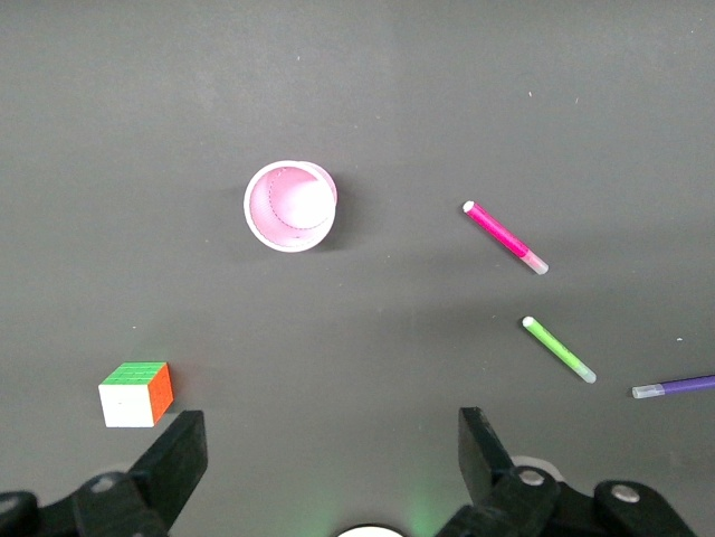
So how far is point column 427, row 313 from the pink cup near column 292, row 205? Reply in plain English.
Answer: Approximately 21.7 centimetres.
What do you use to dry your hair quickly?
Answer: A hair dryer
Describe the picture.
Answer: A robot gripper's black fingers reach in above a table holding a cup, a puzzle cube and three markers.
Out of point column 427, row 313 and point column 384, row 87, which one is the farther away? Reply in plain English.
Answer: Point column 427, row 313, by depth.
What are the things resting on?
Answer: A plain grey surface
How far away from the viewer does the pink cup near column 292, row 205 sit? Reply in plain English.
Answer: Depth: 51.3 centimetres.
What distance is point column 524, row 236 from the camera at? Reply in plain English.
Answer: Approximately 52.9 centimetres.
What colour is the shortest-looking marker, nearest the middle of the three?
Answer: It is bright green.
